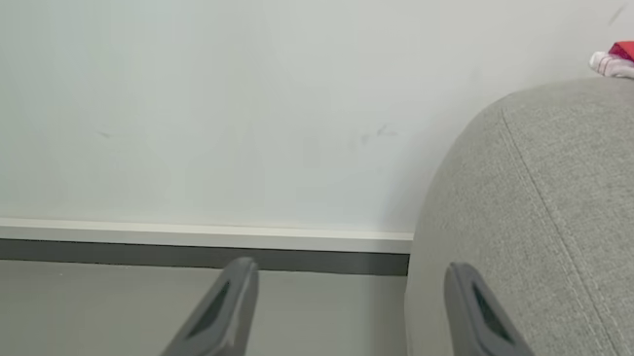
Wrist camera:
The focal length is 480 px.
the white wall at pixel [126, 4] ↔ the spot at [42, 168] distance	23.6cm
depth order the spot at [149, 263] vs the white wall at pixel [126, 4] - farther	the spot at [149, 263]
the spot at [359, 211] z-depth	58.5cm
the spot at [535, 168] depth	25.9cm
